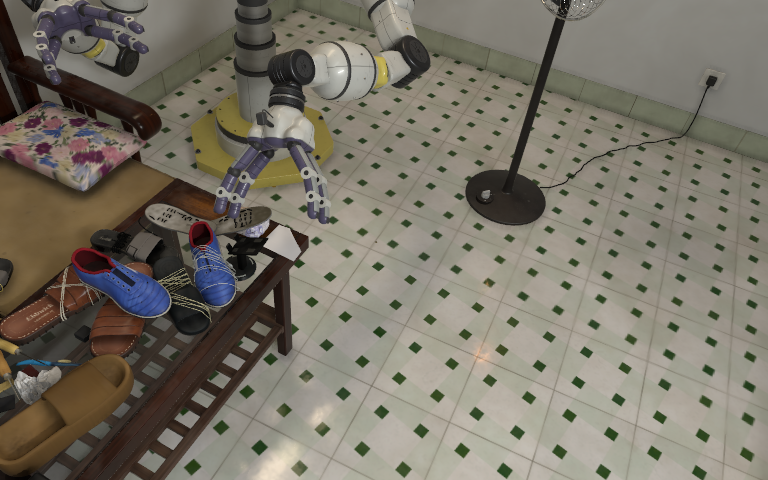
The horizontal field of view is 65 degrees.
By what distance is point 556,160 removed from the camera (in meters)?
2.64

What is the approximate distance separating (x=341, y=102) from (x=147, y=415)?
1895mm

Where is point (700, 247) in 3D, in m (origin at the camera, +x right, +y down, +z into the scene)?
(1.231, 0.029, 2.329)

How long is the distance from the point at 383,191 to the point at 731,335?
134.3 cm

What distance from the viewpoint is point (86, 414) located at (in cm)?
115.8

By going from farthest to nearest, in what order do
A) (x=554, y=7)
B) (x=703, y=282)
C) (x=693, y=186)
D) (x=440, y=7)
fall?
1. (x=440, y=7)
2. (x=554, y=7)
3. (x=693, y=186)
4. (x=703, y=282)

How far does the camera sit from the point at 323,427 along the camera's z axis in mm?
1684

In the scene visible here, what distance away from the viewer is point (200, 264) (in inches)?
56.56

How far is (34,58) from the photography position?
1891 millimetres

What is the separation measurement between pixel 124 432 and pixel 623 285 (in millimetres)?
1696

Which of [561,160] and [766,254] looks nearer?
[766,254]

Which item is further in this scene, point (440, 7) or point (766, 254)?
point (440, 7)

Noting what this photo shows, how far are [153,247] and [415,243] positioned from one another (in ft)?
3.28

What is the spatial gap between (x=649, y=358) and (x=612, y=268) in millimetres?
386

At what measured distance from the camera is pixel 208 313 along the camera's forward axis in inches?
54.39

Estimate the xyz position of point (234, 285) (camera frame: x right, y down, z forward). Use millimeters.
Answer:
(-359, 109, 1439)

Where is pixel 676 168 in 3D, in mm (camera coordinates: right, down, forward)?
(1306, -319, 2672)

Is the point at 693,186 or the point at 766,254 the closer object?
the point at 766,254

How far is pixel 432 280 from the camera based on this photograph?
6.872ft

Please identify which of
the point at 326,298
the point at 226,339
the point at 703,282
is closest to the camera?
the point at 226,339

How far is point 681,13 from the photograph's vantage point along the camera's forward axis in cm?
254.6

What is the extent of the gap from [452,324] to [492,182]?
2.403ft

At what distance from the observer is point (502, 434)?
1.72 m
